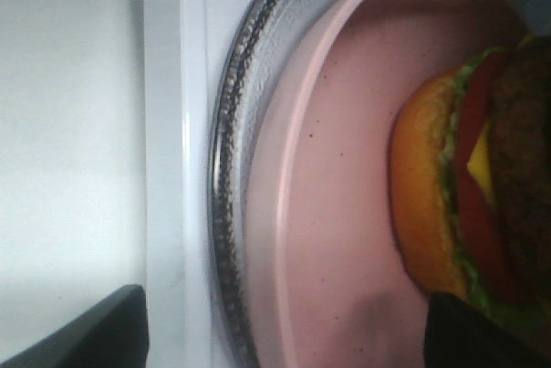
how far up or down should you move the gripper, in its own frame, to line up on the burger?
Up by 3.5 cm

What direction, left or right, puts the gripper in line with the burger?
Right

